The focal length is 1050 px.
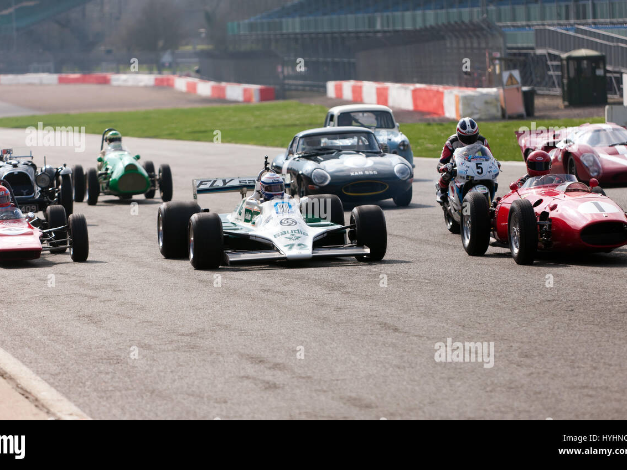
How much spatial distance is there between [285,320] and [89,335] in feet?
5.57

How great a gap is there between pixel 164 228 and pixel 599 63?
3005 cm

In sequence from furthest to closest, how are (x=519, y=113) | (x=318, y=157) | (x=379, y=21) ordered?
(x=379, y=21)
(x=519, y=113)
(x=318, y=157)

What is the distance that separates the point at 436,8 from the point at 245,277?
53.2 metres

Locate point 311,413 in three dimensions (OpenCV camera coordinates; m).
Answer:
(-0.01, 1.12, 6.54)

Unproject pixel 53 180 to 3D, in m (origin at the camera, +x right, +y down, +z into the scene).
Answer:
(-4.35, -0.91, 17.47)

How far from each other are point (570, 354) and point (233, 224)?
19.9 feet

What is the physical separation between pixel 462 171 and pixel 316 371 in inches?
285

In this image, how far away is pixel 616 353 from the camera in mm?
7809

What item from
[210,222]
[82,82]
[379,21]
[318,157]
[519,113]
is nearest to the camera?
[210,222]

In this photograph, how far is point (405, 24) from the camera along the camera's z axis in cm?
6104

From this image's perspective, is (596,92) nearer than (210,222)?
No

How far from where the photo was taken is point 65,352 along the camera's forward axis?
326 inches

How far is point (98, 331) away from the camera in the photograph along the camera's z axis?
9.06m

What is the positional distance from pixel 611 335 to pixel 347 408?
9.09 ft

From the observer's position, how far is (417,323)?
9.03 m

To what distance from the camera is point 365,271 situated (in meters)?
11.7

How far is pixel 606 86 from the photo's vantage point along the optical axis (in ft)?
134

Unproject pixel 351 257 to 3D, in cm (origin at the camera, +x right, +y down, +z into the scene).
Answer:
(47, 28, 1295)

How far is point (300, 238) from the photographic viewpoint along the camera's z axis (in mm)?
12062

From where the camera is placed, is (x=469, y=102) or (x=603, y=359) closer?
(x=603, y=359)

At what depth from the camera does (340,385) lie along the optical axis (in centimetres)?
717
